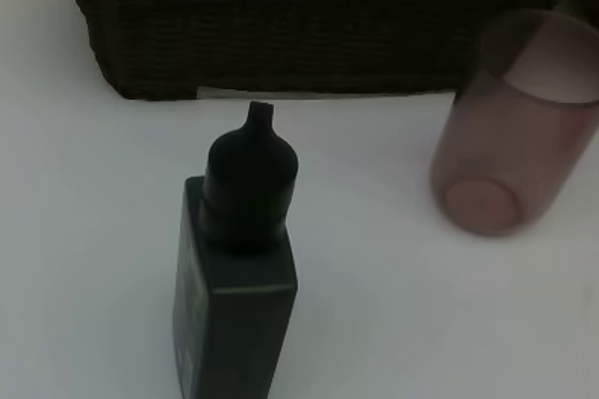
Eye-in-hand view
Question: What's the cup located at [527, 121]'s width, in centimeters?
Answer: 7 cm.

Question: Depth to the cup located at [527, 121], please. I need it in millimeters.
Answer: 426 mm.

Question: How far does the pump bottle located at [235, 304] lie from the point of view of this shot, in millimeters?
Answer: 333 mm.

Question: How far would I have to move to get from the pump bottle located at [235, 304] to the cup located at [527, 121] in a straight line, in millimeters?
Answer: 188 mm.

